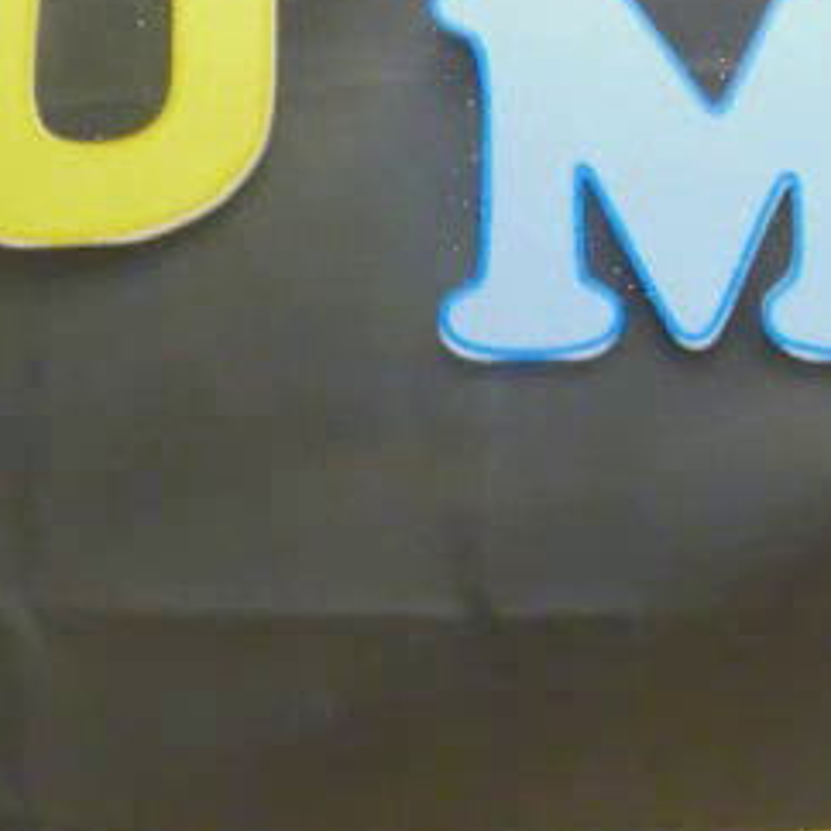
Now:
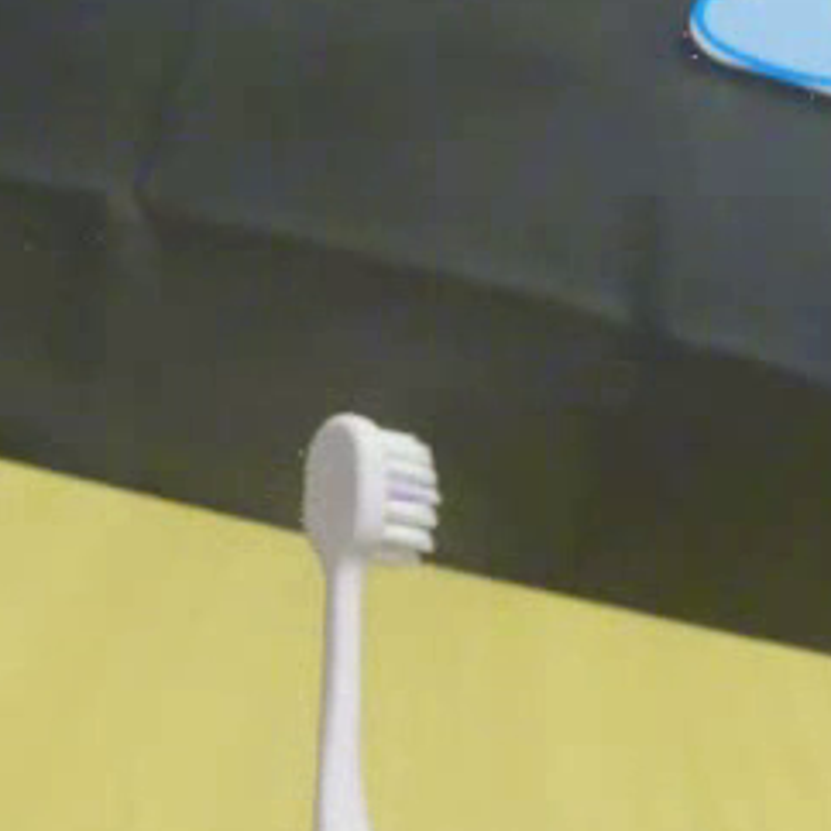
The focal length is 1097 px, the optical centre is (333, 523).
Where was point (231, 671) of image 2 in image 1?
out of view
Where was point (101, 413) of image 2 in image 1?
[43, 783]
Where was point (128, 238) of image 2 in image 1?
[25, 631]
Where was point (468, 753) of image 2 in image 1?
out of view
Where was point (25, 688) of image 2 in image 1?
out of view
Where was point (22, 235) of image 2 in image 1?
out of view
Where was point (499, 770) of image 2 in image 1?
out of view
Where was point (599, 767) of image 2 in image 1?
out of view
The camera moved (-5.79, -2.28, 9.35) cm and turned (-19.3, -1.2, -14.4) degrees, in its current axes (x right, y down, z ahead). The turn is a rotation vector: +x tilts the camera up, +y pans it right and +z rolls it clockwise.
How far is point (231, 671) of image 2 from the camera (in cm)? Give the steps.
In image 1: out of view, so can't triangulate
Depth by eye ≈ 52.8 cm
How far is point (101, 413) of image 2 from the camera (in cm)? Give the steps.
In image 1: (43, 783)
Lens distortion: too large to triangulate
Depth by eye ≈ 65.6 cm
